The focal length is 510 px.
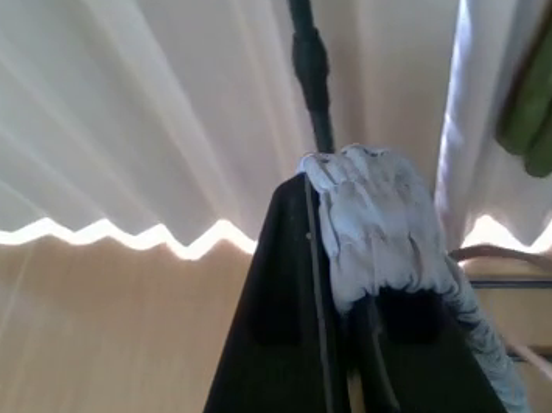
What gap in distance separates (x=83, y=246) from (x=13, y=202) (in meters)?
0.248

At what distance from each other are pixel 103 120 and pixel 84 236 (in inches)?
25.62

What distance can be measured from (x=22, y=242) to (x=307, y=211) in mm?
1639

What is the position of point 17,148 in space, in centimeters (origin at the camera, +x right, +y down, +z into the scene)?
(-53.0, -12.0, 105.3)

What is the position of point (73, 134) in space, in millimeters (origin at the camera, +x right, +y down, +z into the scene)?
(-372, -133, 943)

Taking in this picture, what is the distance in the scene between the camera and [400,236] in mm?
95

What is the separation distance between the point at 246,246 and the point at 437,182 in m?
0.572

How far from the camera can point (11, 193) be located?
4.092 ft

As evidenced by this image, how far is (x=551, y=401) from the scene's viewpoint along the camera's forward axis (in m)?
1.004

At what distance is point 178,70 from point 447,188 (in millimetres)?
527

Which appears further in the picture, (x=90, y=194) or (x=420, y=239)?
(x=90, y=194)

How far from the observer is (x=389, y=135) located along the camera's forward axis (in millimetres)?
892

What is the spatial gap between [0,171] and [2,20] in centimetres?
52.3

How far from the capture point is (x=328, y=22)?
2.245 ft

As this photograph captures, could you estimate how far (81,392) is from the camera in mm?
1267

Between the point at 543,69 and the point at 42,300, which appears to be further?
the point at 42,300

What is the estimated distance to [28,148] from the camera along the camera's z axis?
3.446 feet

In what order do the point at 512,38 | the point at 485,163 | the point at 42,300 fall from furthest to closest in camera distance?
the point at 42,300 → the point at 485,163 → the point at 512,38

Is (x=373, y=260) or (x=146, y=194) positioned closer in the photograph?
(x=373, y=260)

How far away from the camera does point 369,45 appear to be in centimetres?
72.5

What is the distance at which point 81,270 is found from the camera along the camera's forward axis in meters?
1.444

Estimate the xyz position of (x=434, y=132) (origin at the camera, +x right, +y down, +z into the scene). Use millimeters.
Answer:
(253, -120, 818)

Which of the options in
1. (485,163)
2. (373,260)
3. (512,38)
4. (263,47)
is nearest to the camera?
(373,260)
